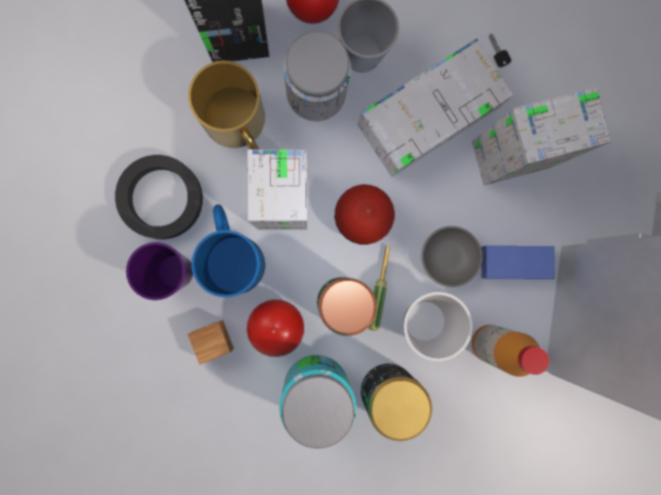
From this vantage point, how far off is the cup seen at (158, 271) (mm)? No need to be exact. Tell me briefly.
I'd estimate 763 mm.
i need the depth for the block seen at (211, 341)
Measure in mm. No need to be exact. Tell me briefly.
Its depth is about 729 mm.
Please report the distance between the lens and the box seen at (541, 136). Measure in mm. No need to be exact. Tell me briefly.
Depth: 634 mm.
Tell me the distance from the camera to pixel (74, 295). Measure in mm. No need to be exact. Tell me briefly.
I'd say 766 mm.
